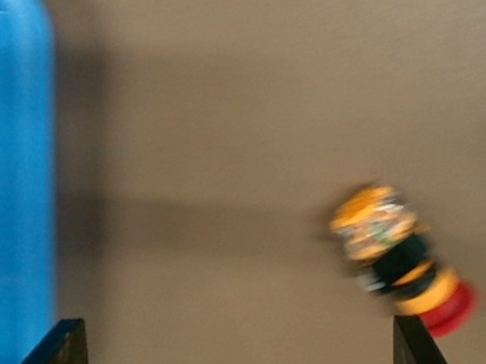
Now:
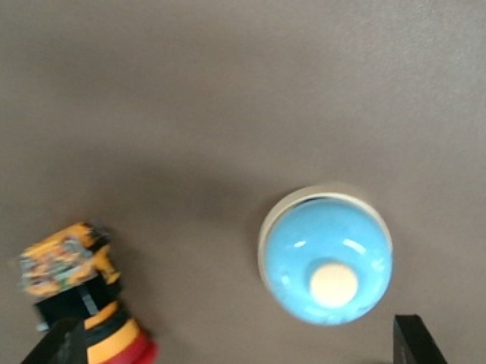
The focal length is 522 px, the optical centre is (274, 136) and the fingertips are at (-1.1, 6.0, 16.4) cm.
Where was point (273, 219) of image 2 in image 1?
out of view
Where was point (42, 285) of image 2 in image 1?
[369, 247]
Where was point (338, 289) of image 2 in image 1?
out of view
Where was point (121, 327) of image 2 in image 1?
[443, 273]
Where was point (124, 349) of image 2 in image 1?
[451, 293]
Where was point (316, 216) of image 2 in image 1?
out of view
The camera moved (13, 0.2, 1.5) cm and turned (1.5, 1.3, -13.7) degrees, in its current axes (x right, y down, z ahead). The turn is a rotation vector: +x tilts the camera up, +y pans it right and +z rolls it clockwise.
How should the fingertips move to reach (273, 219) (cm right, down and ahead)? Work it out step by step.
Match in image 1: out of view, so can't triangulate
Depth: about 24.7 cm
Right of the camera = (x - centre x) * depth / focal length = (273 - 274) * 24.7 / 522 = 0.0 cm
Down from the camera = (y - centre y) * depth / focal length = (219 - 136) * 24.7 / 522 = 3.9 cm
Offset = (right, down, depth) - fingertips = (0.0, 3.9, 24.7) - (-1.1, 6.0, 16.4) = (1.1, -2.1, 8.3) cm
Between the fingers? no
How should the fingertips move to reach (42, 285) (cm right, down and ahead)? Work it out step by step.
Match in image 1: (369, 247)
Lens distortion: small
With the camera's turn undone = (369, 247) rotated by (-1.5, -1.3, 13.7) degrees = (327, 279)
Disparity in x = 327 - 42 = 285 px
Pixels from centre = 327 - 274 = 53 px
Depth = (focal length * move right - pixels from centre * move ahead) / disparity = (522 * 13 - 53 * 1.5) / 285 = (6786 - 79.5) / 285 = 6706.5 / 285 = 23.5 cm
Right of the camera: about -10.6 cm
Down from the camera: about 6.8 cm
Offset = (right, down, depth) - fingertips = (-10.6, 6.8, 23.5) - (-1.1, 6.0, 16.4) = (-9.5, 0.8, 7.1) cm
Between the fingers? no
